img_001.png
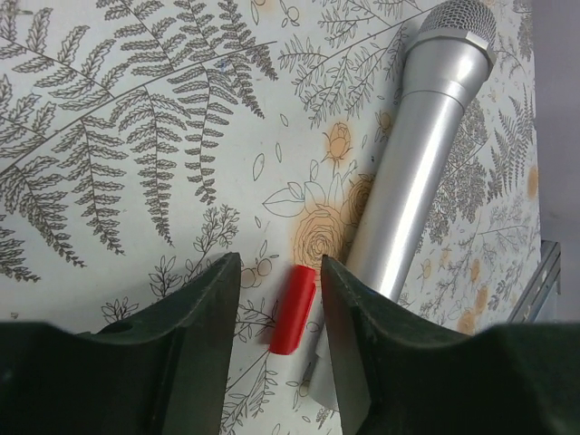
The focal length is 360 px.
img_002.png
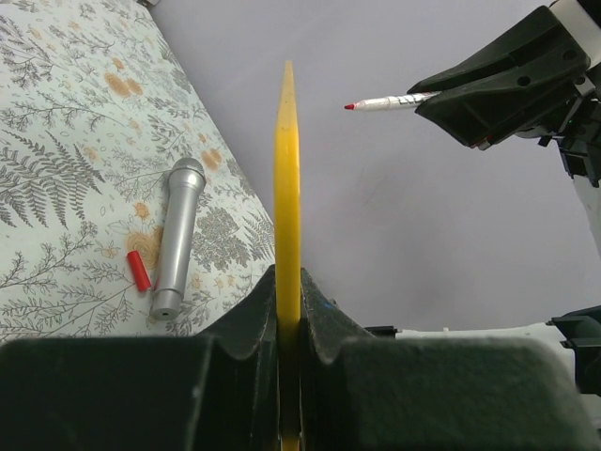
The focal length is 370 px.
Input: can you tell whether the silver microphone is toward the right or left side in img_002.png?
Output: left
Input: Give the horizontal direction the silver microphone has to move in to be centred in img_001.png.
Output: left
